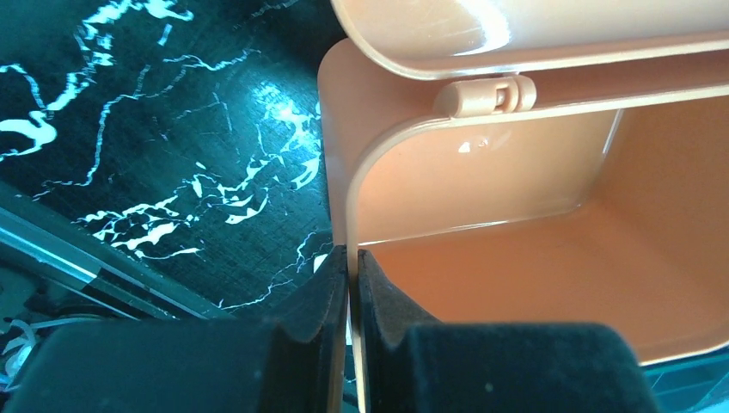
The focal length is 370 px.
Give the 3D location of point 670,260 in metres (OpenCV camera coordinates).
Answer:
(0.199, 0.032, 0.234)

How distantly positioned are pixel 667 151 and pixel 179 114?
293mm

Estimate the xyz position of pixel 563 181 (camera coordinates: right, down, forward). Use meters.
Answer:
(0.156, -0.022, 0.280)

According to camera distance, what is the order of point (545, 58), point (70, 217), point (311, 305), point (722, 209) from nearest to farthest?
1. point (311, 305)
2. point (545, 58)
3. point (722, 209)
4. point (70, 217)

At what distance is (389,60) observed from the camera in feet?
0.32

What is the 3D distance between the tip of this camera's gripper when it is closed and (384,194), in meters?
0.11

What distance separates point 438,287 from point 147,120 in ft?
0.66

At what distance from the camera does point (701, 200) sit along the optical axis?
21.3cm

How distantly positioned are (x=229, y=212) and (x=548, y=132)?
0.735 feet

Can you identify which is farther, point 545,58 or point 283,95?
point 283,95

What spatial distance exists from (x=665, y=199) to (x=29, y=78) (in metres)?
0.37

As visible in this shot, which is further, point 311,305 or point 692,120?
point 692,120

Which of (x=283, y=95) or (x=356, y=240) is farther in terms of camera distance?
(x=283, y=95)

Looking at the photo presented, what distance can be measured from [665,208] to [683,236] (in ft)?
0.06

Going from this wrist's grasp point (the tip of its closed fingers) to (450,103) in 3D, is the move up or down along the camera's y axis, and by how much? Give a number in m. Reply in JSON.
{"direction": "up", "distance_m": 0.047}

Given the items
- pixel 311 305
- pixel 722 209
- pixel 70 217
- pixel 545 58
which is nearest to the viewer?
pixel 311 305

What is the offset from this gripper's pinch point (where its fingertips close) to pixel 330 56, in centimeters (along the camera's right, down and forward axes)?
(-1.2, -9.6, 4.0)

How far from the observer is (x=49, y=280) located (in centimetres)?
26.0

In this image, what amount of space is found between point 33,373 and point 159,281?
0.28m

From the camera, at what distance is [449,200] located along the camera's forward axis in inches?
10.70

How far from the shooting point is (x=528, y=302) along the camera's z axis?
23.2cm

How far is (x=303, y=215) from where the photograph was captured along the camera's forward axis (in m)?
0.26

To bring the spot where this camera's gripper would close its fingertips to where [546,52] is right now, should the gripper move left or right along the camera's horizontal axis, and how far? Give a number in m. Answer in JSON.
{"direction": "right", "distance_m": 0.057}

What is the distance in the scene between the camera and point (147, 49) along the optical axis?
18.5cm

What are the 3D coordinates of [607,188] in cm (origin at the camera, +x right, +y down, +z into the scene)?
(18.8, -1.7, 27.7)

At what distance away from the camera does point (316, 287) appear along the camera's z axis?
3.84 inches

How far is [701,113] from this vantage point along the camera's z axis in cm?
20.5
